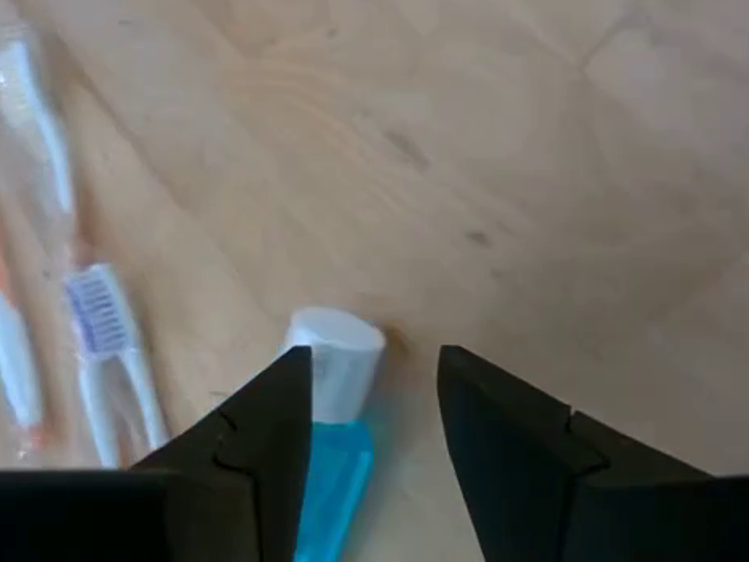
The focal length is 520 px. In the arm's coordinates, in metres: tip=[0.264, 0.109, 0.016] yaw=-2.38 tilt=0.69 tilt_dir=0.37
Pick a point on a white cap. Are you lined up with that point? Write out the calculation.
White cap: pixel (345, 340)
Going straight down, the gripper lands at: (412, 348)
Gap right in the image: about -0.009 m
Gap up in the image: about 0.003 m
Image right, in the arm's axes = (cos(yaw), sin(yaw)) = (cos(-2.38), sin(-2.38)) = (-0.724, -0.690)
Image up, in the arm's axes = (-sin(yaw), cos(yaw)) = (0.690, -0.724)
Move = gap right * image right + gap up * image up = -0.009 * (-0.724, -0.690) + 0.003 * (0.690, -0.724) = (0.009, 0.004) m
Target = tip + move = (0.264, 0.109) + (0.009, 0.004) = (0.273, 0.113) m
Distance to move = sqrt(0.009^2 + 0.004^2) = 0.010 m
Lined up (within 0.02 m)? 0.010 < 0.02, so yes
